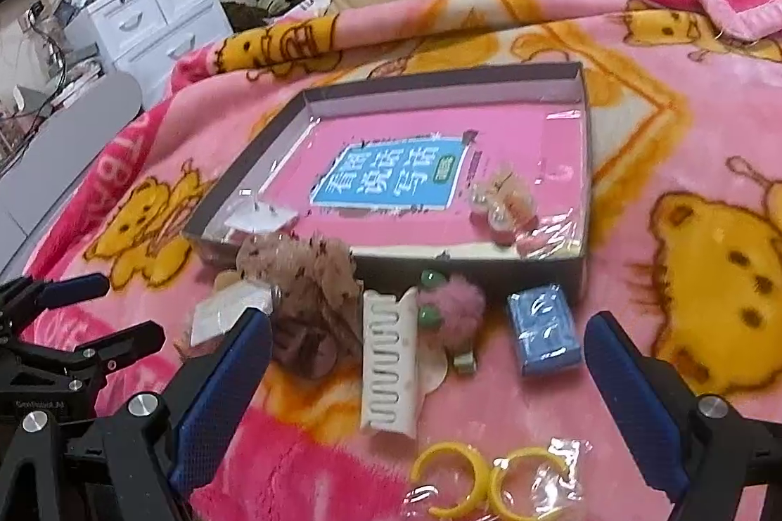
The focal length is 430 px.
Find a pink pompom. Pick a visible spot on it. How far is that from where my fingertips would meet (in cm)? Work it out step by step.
Where the fingertips would meet: at (432, 321), depth ≈ 12.9 cm
Pink pompom: at (460, 301), depth ≈ 21.4 cm
Forward = object depth - fingertip depth = 21.4 - 12.9 = 8.5 cm
Right of the fingertips ≈ 1.5 cm
Down from the fingertips ≈ 1.4 cm
Distance = √(forward² + right² + down²) = √(8.5² + 1.5² + 1.4²) = 8.7 cm
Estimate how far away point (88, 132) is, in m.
0.988
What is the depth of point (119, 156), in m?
0.473
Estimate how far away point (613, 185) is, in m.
0.288
